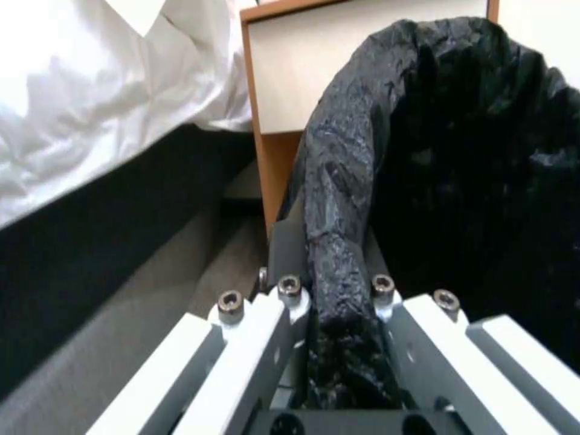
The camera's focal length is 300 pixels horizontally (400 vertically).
Operator: How far is the bin near <483, 182> from where the picture was taken? Give it in millimetres.
Robot: 188 mm
Operator: I need the actual distance from the surface at <513, 166> to the surface at <43, 391>, not the on-screen one. Give it in millimetres.
Robot: 442 mm
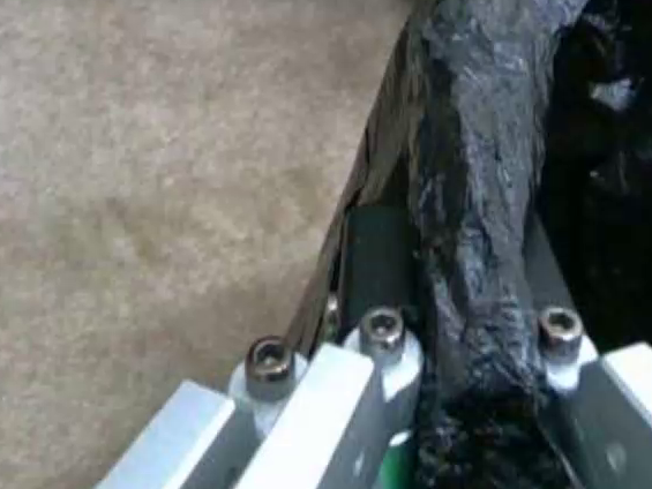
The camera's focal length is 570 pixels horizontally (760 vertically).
Operator: How far is the surface at <13, 193> from where the picture was taken? Give it in millimetres.
Robot: 375 mm
Operator: I need the actual distance from the surface at <89, 422> to the surface at <177, 16>, not the on-screen one. Give it in millimetres.
Robot: 266 mm
